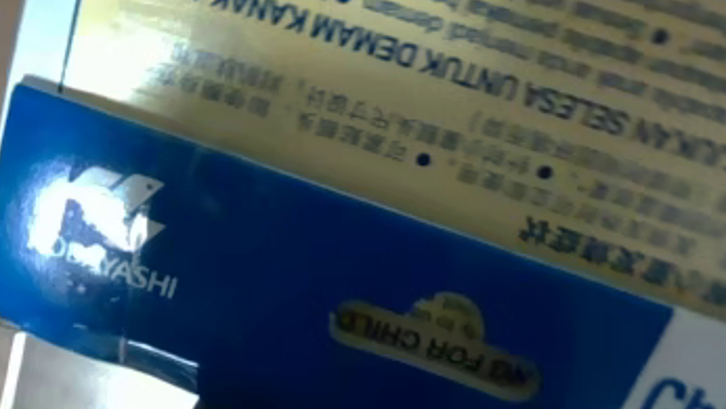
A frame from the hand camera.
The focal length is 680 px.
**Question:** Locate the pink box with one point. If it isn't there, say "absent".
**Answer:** absent

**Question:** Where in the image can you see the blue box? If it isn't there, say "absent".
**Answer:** [410, 345]

